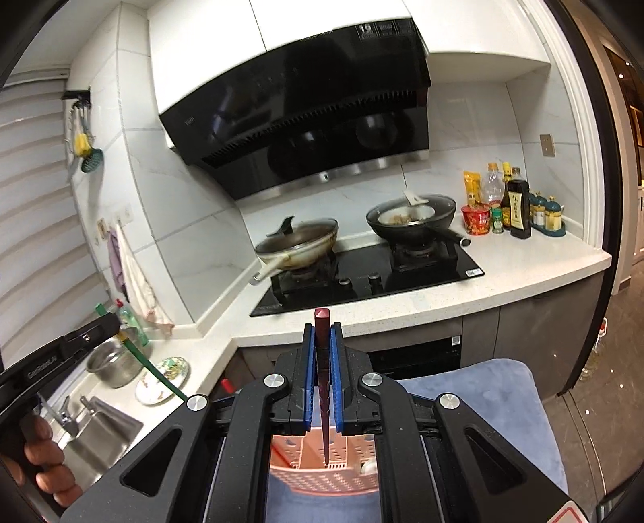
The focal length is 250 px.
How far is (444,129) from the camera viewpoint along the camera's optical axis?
2.845ft

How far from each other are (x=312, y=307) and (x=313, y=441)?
0.48 m

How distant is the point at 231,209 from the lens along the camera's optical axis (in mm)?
1097

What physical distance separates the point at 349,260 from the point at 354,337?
0.41m

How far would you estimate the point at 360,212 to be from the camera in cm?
109.1

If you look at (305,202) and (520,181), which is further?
(305,202)

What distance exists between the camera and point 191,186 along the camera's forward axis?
0.84 metres

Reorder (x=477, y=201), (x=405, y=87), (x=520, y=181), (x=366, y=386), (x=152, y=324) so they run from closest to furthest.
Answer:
(x=366, y=386), (x=405, y=87), (x=520, y=181), (x=152, y=324), (x=477, y=201)

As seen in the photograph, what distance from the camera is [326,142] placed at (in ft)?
2.80

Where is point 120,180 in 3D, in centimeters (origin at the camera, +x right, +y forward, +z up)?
(-66.0, 56.8, 29.4)

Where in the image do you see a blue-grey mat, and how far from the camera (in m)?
(507, 406), 0.313 m

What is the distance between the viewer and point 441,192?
0.99 metres

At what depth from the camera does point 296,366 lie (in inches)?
3.42

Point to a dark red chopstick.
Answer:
(323,383)

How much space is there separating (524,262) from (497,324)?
224 millimetres

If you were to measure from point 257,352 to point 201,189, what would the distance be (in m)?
0.68

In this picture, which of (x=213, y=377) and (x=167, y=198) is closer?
(x=213, y=377)

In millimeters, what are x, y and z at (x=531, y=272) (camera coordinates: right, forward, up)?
(604, 539, -6)

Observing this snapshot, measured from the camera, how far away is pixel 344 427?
0.203 ft
